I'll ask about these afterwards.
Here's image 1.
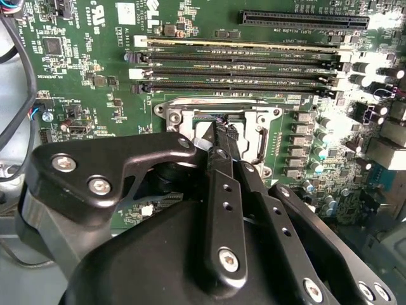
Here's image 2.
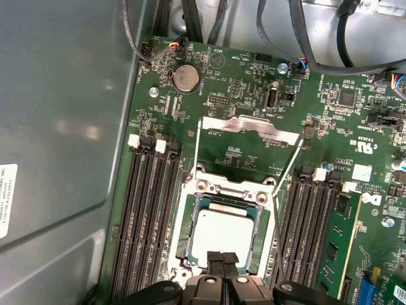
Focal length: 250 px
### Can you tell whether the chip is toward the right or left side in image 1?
left

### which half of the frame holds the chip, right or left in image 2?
right

